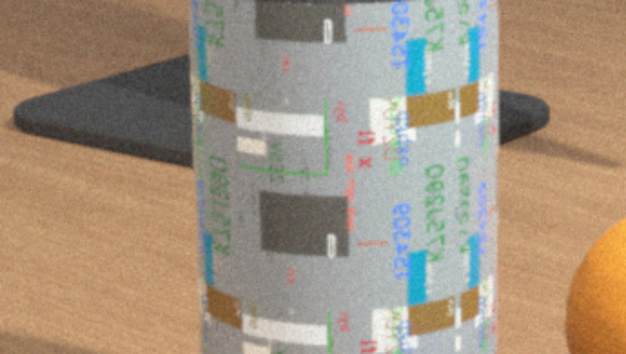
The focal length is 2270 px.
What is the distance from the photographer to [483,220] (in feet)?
2.11

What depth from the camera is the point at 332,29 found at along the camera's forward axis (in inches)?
23.77

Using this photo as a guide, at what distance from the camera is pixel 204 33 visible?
0.63m

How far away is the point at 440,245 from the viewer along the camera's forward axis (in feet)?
2.06

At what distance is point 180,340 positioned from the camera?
0.81m
